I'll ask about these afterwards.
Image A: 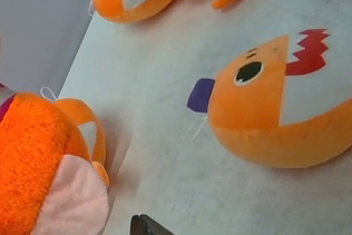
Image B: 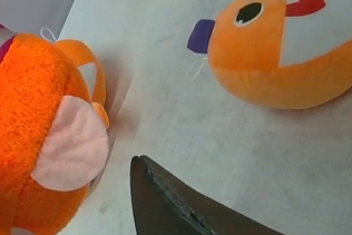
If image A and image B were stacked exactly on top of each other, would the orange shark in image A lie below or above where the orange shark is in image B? below
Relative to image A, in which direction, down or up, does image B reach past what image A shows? down
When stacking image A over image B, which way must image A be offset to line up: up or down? up
